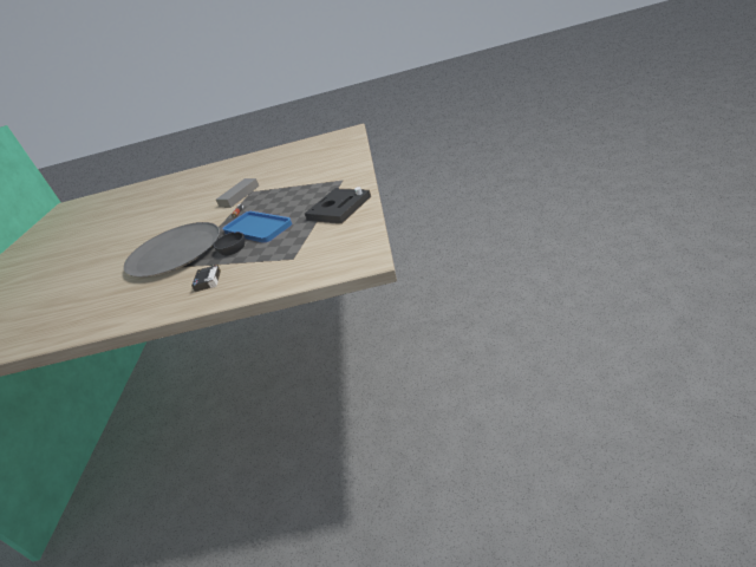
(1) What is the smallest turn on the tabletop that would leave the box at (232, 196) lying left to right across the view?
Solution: around 63°
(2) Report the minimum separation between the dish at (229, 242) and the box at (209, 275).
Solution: around 5 centimetres
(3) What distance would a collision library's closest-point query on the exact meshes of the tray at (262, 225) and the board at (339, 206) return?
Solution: around 4 centimetres
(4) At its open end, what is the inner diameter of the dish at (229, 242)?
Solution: around 7 centimetres
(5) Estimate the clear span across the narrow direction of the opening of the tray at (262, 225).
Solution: around 8 centimetres
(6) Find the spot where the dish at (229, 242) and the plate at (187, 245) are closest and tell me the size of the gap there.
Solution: around 1 centimetre
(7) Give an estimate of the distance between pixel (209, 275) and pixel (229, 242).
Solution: around 15 centimetres
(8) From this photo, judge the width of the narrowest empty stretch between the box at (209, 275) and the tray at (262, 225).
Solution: around 11 centimetres
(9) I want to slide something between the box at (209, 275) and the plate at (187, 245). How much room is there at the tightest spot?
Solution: around 6 centimetres
